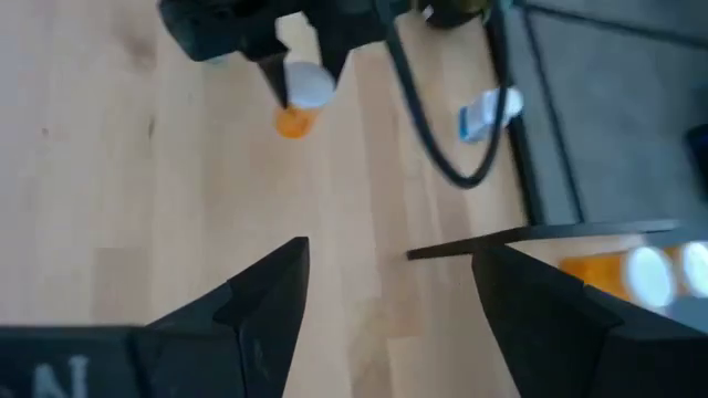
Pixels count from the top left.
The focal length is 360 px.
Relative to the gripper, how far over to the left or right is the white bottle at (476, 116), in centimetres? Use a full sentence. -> With respect to the gripper tips, the lateral displacement of the white bottle at (476, 116) is 14.9 centimetres to the right.
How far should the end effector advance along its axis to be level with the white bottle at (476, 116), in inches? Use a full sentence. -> The white bottle at (476, 116) lies ahead of the gripper tips, along the gripper axis, by 15.2 inches.
